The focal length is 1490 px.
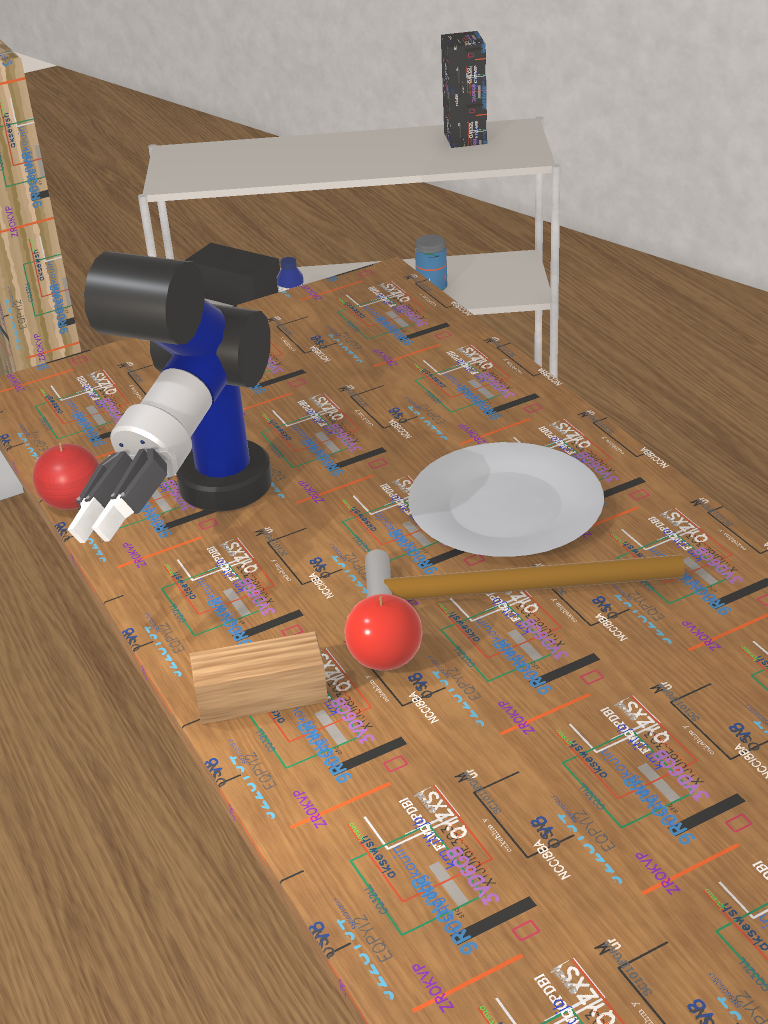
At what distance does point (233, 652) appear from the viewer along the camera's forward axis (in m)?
1.469

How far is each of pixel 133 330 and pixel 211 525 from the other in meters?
0.302

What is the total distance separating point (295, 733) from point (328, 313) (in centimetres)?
84.1

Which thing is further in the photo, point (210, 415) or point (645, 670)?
point (210, 415)

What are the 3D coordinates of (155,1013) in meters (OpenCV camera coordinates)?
(-0.352, 0.772, 2.290)

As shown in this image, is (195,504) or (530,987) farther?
(195,504)

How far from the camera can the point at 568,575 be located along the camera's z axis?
5.200 ft

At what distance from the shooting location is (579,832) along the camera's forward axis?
1.326 metres

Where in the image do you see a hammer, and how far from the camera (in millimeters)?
(517, 577), 1585 millimeters

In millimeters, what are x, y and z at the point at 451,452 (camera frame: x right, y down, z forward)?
(82, -72, 1796)

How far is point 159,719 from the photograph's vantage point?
9.227ft

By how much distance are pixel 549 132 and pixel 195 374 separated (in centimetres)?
291.7

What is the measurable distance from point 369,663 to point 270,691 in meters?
0.103

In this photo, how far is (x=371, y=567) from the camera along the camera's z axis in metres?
1.609

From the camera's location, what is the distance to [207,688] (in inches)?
56.59

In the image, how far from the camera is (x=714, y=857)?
129.5 cm

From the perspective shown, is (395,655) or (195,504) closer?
(395,655)

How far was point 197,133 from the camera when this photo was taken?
5146 millimetres
